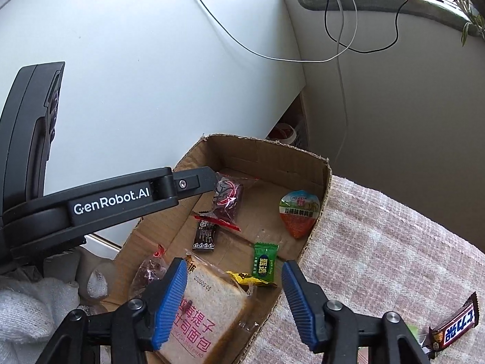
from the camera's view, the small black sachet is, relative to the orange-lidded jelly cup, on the left.
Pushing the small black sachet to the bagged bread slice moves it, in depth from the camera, closer
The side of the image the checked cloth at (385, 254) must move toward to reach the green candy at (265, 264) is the left.
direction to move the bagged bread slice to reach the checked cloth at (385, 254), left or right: right
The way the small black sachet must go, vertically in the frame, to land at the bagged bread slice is down.
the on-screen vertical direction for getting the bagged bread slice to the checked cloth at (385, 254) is up
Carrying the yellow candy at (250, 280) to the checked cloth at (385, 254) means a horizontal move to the right in the frame.
